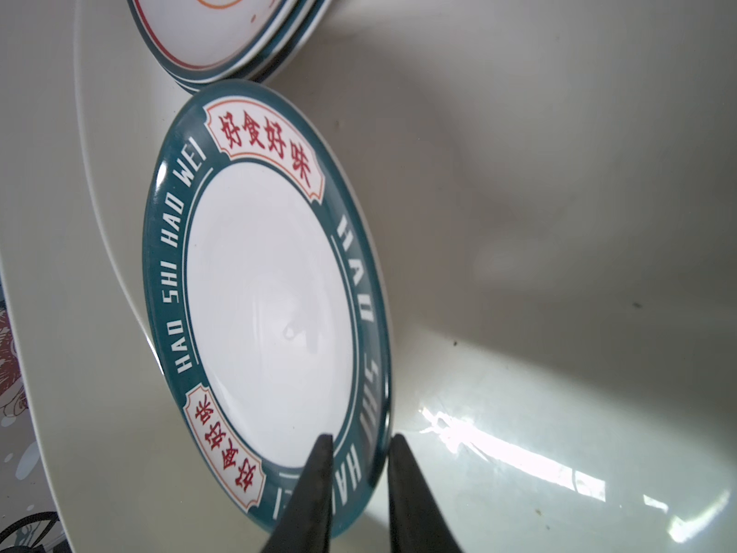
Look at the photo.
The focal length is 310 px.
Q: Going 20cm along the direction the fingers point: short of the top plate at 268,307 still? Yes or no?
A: no
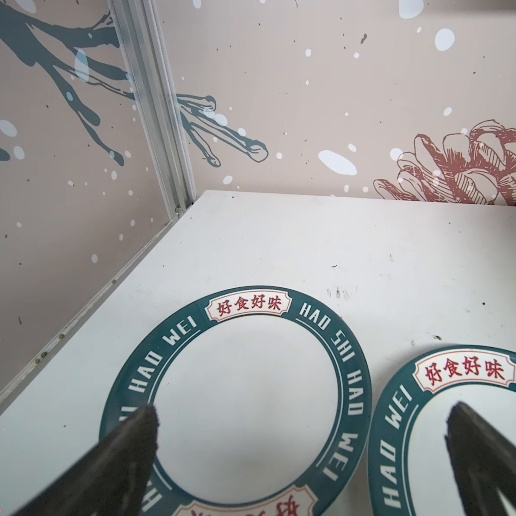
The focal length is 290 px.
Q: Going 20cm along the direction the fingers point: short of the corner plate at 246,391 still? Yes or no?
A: no
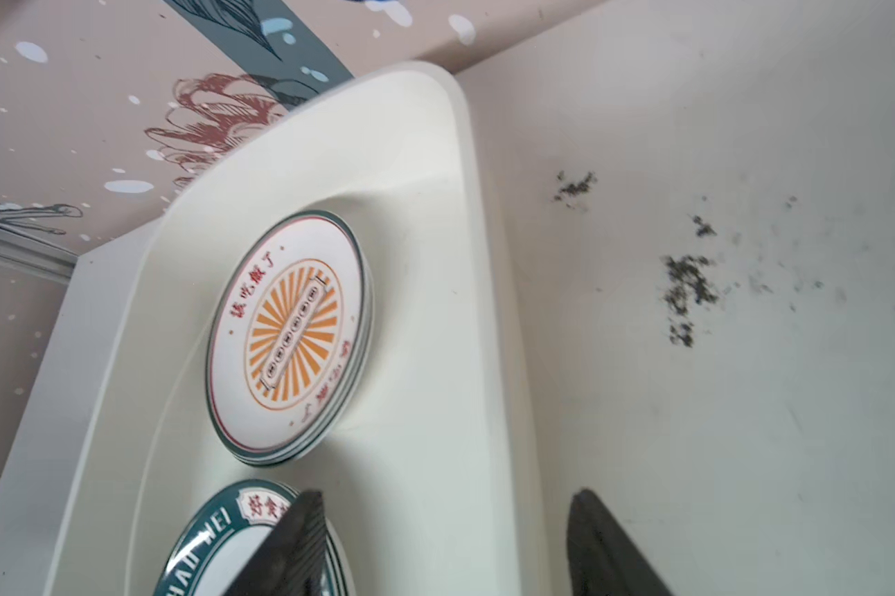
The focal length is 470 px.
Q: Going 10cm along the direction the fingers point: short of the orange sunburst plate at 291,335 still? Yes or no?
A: yes
